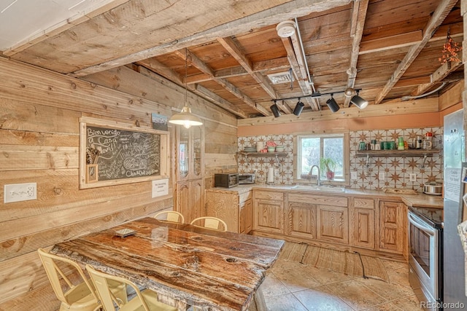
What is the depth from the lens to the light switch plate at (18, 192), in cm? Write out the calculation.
Edges: (4, 193), (37, 191)
Real span across the line of sight ≈ 24.7 cm
Apparent span = √((37 - 4)² + (193 - 191)²) = 33 px
Focal length ≈ 210 px
Depth = focal length × real span / apparent span = 210 × 24.7 / 33 = 157.2 cm
